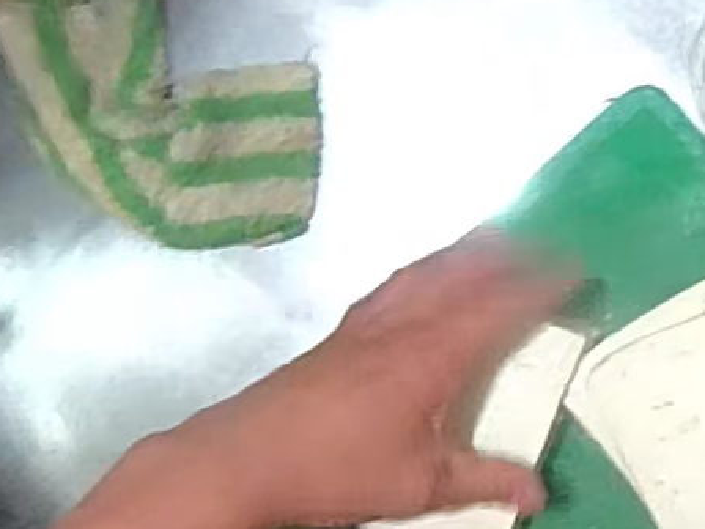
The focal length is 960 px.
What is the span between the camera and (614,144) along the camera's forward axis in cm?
50.6

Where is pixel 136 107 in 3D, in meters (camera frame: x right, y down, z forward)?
(-0.119, -0.088, 0.580)

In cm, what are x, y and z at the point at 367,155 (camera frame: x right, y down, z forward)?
(1.1, -6.4, 57.9)

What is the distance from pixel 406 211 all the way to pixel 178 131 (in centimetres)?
13.6

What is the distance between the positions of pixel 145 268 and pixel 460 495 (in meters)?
0.265

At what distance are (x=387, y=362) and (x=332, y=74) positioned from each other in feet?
0.757

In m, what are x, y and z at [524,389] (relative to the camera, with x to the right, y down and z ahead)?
(0.085, 0.062, 0.465)

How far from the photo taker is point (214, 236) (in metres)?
0.578

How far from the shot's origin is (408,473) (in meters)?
0.401

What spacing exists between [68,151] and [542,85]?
279mm

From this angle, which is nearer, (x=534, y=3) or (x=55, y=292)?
(x=534, y=3)

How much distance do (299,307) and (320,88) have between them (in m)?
0.129

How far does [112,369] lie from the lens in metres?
0.604

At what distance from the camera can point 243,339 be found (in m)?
0.580

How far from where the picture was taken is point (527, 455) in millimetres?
466

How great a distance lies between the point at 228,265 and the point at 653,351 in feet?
0.850

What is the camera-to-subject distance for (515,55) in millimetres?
563

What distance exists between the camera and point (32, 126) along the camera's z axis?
2.019 feet

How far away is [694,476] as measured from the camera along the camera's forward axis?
43.1 centimetres
